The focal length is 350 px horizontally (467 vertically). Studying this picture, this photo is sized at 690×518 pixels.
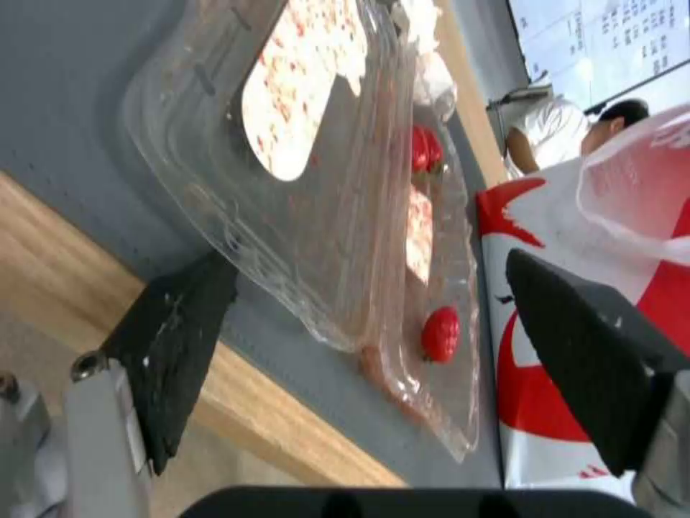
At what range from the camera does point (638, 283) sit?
27.9cm

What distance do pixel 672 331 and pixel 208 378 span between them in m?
0.318

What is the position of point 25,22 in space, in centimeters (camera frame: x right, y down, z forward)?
(-8.2, -4.6, 8.9)

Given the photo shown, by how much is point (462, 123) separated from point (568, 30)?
9.338 ft

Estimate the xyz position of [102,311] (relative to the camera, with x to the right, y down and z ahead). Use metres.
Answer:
(-0.067, 0.011, 0.095)

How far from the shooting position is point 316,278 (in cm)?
16.2

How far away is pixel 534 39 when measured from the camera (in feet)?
8.747

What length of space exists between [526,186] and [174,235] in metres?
0.420

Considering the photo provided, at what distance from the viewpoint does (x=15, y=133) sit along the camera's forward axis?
8.4 cm

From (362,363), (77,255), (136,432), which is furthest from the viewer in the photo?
(362,363)

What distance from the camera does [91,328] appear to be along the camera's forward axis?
0.095 m

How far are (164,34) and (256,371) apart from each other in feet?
0.315

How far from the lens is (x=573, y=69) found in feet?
9.150

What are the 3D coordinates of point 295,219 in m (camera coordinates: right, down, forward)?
(-0.022, -0.014, 0.159)

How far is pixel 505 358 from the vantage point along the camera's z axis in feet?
1.170

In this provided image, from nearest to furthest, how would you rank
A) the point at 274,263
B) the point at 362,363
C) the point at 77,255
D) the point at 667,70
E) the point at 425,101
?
1. the point at 77,255
2. the point at 274,263
3. the point at 362,363
4. the point at 425,101
5. the point at 667,70

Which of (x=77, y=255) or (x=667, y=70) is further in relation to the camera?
(x=667, y=70)

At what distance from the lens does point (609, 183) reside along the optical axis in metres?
0.317

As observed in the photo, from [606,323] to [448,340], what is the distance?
12.4cm

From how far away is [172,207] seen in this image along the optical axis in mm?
113

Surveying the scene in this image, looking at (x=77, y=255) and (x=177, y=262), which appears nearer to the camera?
(x=77, y=255)

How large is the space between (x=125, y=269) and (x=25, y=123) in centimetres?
3.5

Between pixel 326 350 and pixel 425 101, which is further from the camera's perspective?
pixel 425 101
